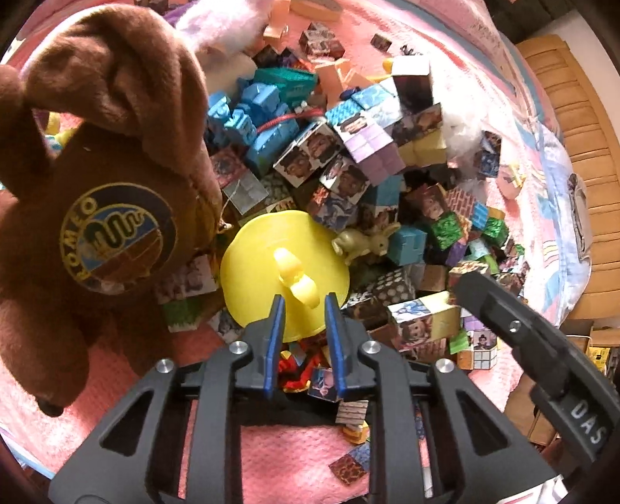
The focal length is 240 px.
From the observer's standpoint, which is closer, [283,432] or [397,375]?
[397,375]

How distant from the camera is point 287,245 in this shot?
139 mm

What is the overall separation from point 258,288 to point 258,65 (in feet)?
0.60

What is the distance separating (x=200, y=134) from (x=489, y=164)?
219 millimetres

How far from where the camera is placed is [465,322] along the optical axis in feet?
0.64

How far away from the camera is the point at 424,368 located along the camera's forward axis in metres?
0.07

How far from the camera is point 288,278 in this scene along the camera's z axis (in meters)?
0.12

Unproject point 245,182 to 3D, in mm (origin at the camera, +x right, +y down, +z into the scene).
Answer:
(-38, -41, 134)

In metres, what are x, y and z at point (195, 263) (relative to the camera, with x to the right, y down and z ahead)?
(-0.061, 0.007, 0.118)

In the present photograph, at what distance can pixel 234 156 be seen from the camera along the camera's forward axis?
132mm

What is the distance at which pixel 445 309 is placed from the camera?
4.46 inches

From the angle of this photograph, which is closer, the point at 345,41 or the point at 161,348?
the point at 161,348

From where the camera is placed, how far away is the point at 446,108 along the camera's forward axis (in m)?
0.14

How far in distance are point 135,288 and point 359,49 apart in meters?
0.35

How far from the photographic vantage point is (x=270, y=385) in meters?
0.07

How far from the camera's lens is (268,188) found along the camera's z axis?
0.16m

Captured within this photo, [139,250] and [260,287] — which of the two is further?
[260,287]

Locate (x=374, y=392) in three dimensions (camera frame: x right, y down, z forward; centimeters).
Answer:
(2.0, 4.5, 6.5)

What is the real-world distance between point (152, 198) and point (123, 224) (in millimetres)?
14

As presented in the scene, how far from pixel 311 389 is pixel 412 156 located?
16.3 centimetres

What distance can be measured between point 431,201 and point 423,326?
80 millimetres

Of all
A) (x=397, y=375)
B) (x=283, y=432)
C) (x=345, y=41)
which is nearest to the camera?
(x=397, y=375)

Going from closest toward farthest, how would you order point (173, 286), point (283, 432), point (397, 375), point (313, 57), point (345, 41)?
point (397, 375) < point (173, 286) < point (283, 432) < point (313, 57) < point (345, 41)
